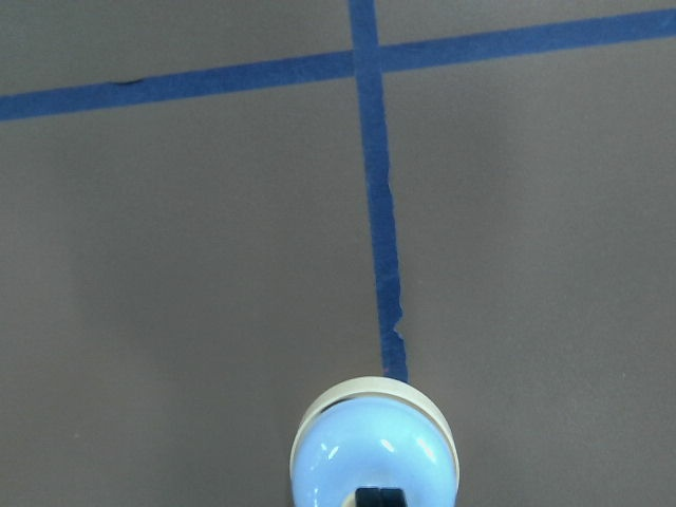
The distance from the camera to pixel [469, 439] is one hundred ninety-five millimetres.
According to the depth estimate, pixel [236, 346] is two hundred millimetres from the camera.
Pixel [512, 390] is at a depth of one hundred ninety-three millimetres.
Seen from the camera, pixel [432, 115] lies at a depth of one hundred eighty-eight millimetres.
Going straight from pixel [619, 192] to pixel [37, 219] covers two hundred thirty-one millimetres.
